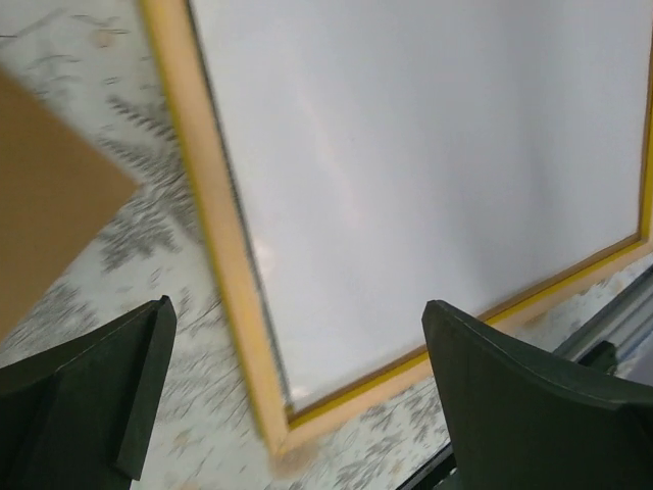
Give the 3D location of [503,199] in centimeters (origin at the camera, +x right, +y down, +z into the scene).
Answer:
(14.3, -3.7, 36.4)

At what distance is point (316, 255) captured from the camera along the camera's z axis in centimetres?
28.8

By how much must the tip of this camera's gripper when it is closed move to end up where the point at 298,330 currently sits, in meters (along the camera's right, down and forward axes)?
(-0.010, 0.037, 0.145)

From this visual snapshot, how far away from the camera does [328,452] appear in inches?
13.18

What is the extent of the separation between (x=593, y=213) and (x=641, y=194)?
0.079 meters

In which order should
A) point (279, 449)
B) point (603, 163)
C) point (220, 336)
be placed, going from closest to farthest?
point (220, 336) → point (279, 449) → point (603, 163)

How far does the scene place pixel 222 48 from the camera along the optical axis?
0.230m

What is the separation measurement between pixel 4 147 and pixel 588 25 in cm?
41.9

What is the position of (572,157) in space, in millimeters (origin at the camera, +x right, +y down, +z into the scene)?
(216, -77, 395)

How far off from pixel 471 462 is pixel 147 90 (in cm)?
21.1

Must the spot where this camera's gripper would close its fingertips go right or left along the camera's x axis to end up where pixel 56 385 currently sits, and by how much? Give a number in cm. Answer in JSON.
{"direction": "left", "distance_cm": 3.9}

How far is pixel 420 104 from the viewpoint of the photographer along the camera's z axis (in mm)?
301

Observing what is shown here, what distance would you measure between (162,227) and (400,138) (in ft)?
0.541

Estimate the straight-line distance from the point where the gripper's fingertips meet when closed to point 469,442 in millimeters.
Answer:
66

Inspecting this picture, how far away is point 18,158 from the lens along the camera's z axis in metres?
0.192

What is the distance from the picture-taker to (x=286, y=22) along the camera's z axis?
0.797 ft

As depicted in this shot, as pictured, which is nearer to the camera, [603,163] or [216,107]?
[216,107]

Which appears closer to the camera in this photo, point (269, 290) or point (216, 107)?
point (216, 107)

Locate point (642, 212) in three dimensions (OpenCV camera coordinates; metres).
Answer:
(0.326, -0.033, 0.466)

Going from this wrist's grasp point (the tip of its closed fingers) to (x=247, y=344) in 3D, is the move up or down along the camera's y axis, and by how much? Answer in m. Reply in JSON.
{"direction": "down", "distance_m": 0.039}

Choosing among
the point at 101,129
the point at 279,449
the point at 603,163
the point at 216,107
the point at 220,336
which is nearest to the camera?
the point at 101,129

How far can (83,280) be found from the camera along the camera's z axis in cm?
22.1

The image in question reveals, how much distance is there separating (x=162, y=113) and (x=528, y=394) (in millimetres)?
209

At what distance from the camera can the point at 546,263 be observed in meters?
0.411

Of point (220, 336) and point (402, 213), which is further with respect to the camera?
point (402, 213)

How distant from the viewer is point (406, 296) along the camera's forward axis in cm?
33.6

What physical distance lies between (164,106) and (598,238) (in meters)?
0.418
